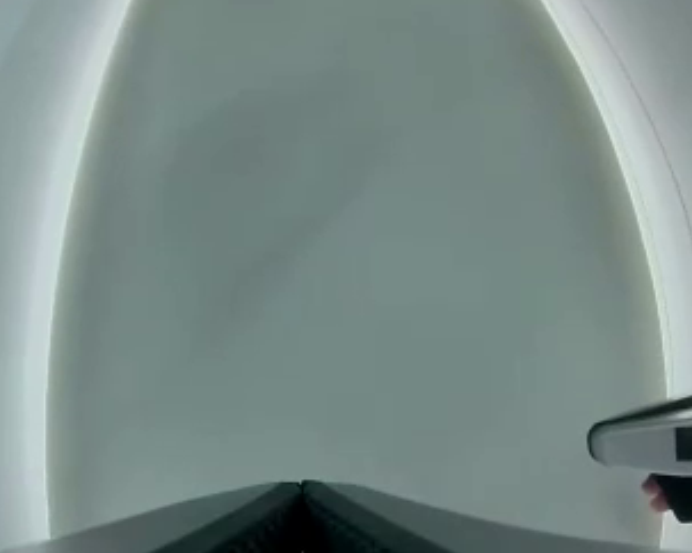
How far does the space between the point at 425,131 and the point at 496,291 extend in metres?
0.222

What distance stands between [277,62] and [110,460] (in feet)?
1.989

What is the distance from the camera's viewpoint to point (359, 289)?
1.248 feet

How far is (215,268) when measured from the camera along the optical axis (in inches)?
15.46

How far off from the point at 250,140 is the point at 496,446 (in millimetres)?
478

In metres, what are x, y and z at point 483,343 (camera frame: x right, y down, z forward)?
(0.148, 0.070, 0.359)

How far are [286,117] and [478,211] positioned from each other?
27.8cm

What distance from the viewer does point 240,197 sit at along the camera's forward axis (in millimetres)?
420

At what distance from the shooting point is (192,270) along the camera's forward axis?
39.3 centimetres

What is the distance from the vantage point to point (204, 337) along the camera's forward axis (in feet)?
1.208

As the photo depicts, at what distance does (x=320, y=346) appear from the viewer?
36.3 cm

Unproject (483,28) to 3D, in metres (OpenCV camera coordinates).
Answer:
(0.230, -0.407, 0.504)

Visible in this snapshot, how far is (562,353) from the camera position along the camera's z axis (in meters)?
0.353

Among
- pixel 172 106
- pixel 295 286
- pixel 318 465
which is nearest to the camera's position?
pixel 318 465

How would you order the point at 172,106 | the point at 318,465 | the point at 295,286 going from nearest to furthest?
the point at 318,465, the point at 295,286, the point at 172,106

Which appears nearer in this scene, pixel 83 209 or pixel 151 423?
pixel 151 423

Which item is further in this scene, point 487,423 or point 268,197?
point 268,197

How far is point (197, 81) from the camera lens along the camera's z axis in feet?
1.612

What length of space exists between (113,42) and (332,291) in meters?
0.672

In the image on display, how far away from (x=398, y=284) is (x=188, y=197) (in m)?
0.290

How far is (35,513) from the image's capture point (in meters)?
0.289

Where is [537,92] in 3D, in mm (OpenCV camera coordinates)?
(282, -270, 459)
